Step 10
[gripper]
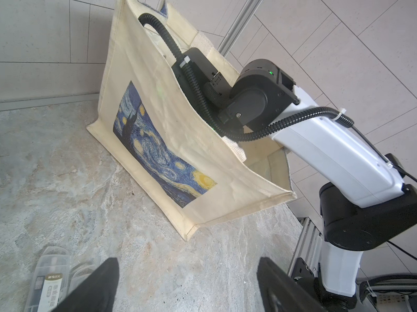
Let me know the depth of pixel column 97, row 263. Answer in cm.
roughly 28.3 cm

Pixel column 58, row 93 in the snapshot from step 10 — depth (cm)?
roughly 40.0 cm

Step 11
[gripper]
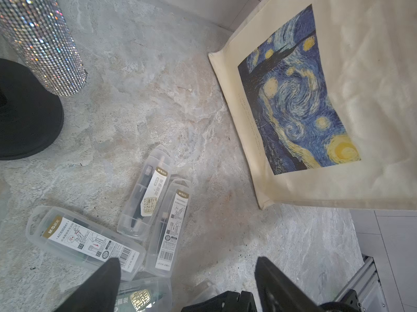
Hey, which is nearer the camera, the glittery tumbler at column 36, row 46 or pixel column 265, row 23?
the glittery tumbler at column 36, row 46

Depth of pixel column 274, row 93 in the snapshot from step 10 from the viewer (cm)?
roughly 22.0 cm

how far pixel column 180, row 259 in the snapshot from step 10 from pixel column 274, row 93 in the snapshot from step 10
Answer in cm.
roughly 35.1 cm

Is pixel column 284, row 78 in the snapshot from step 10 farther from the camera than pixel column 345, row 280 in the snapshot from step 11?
no

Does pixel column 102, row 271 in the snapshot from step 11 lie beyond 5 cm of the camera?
yes

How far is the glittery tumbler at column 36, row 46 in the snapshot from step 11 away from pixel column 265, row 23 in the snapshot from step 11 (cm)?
roughly 33.8 cm

